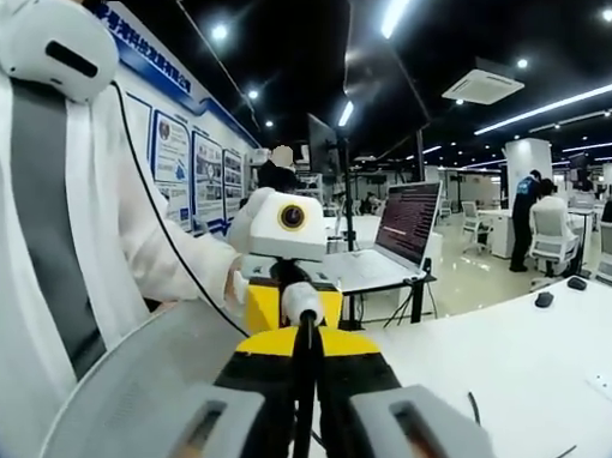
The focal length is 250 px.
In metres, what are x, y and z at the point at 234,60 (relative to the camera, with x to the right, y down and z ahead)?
(-0.881, -2.018, 2.476)

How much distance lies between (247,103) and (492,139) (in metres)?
5.439

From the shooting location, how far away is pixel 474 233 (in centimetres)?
375.8

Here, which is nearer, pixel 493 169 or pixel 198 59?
pixel 198 59

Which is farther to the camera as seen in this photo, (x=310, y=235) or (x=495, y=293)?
(x=495, y=293)

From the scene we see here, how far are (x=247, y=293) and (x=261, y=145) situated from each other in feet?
16.678

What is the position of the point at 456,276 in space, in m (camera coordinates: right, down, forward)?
(2.002, 0.658, 2.917)

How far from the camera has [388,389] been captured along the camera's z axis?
6.2 cm

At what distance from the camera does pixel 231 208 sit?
357.9cm

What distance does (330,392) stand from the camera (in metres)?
0.064

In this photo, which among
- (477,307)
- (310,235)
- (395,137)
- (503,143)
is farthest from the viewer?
(503,143)

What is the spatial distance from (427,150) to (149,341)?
19.203 feet

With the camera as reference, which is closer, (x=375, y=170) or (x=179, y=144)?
(x=179, y=144)

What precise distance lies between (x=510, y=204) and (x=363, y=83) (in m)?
5.879

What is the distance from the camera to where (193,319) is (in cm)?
31.0

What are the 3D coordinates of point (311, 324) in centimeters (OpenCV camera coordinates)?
(0.3, 4.9, 12.3)

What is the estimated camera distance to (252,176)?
181.43 inches

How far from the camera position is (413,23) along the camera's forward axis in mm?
1695

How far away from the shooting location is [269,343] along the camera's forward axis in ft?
0.306

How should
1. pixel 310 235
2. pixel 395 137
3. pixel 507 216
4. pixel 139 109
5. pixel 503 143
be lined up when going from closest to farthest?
pixel 310 235, pixel 395 137, pixel 139 109, pixel 507 216, pixel 503 143

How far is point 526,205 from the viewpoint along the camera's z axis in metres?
2.404

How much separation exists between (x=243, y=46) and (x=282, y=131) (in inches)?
95.51

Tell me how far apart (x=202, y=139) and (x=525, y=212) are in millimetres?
4194
